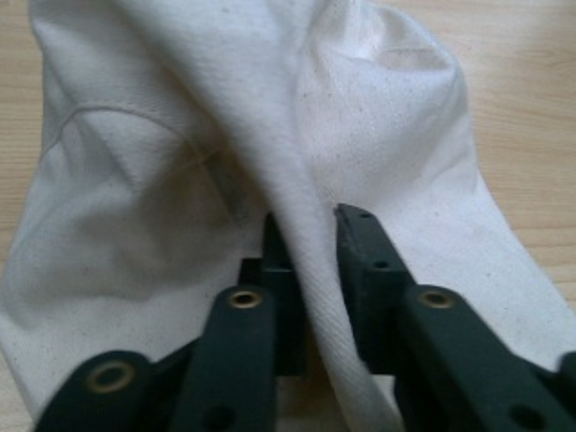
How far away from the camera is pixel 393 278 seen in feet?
0.252

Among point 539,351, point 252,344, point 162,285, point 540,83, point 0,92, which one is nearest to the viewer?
point 252,344

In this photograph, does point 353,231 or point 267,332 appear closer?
point 267,332

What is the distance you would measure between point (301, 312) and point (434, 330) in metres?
0.029

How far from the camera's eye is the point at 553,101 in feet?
0.892

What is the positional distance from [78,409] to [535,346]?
0.534 feet

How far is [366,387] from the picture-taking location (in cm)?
8.1

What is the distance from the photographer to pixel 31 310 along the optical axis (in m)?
0.109

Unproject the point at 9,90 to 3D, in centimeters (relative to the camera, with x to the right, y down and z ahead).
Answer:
(-14.1, -6.4, 19.3)

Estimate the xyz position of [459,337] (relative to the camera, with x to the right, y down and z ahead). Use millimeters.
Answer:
(27, 19, 62)

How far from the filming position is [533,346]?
0.153m

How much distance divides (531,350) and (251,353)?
139mm

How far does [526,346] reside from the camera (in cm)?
15.2

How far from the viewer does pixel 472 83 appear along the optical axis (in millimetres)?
267

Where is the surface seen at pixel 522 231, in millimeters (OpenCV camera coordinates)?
(122, 8, 206)

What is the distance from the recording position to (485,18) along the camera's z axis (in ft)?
1.037

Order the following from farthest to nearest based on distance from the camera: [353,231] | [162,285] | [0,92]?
[0,92] → [162,285] → [353,231]

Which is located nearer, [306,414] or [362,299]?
[362,299]

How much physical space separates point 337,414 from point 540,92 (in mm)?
262

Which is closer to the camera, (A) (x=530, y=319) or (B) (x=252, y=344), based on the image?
(B) (x=252, y=344)

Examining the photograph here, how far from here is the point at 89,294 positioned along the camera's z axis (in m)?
0.113

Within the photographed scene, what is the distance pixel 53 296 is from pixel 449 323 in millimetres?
104

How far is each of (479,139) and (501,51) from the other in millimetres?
105
